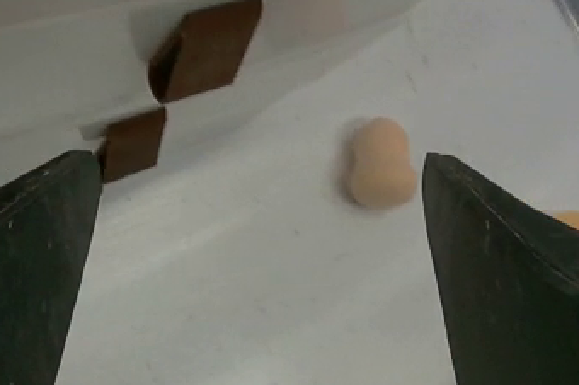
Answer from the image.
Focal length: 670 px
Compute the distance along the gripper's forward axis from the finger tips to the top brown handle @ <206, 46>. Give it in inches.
1

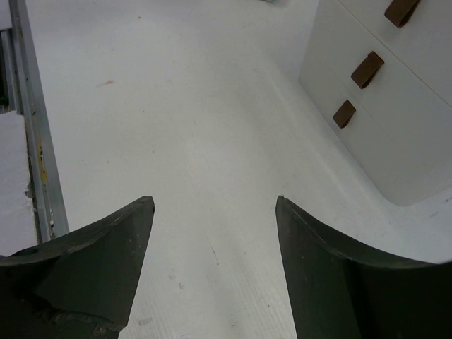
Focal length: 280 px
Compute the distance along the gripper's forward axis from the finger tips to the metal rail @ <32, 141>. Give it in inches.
9

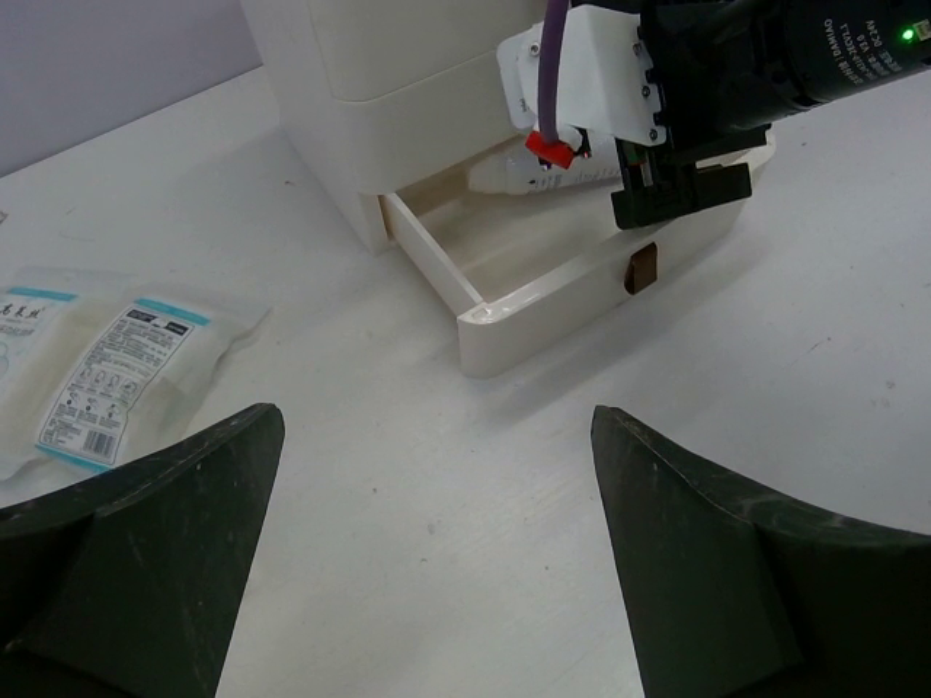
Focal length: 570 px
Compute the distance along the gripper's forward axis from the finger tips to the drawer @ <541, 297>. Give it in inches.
7

